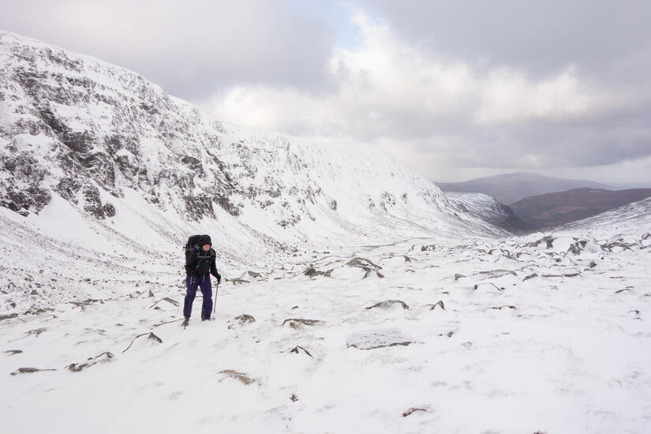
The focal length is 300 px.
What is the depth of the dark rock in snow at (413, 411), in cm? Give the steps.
Opposite edges: (401, 415), (427, 409)
Real span ≈ 30.2 cm
Span in pixels = √((427 - 401)² + (415 - 409)²) = 27 px
Distance from the camera = focal length × real span / span in pixels = 300 × 30.2 / 27 = 335.6 cm
